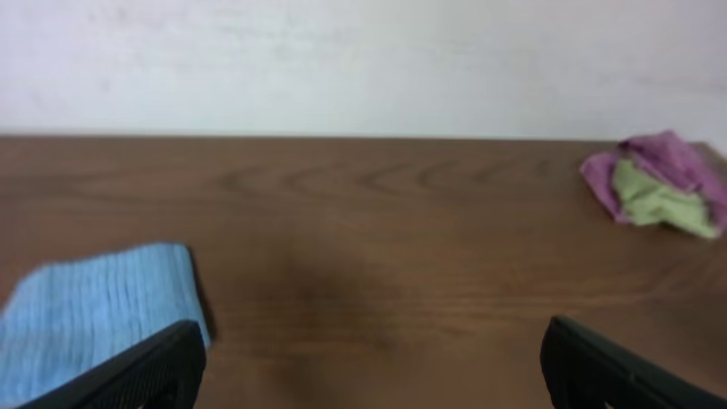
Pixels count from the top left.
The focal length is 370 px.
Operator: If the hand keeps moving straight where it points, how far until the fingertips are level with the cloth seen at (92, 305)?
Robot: 0.185 meters
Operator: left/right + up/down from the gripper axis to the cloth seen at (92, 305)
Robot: left by 0.247 meters, down by 0.154 meters
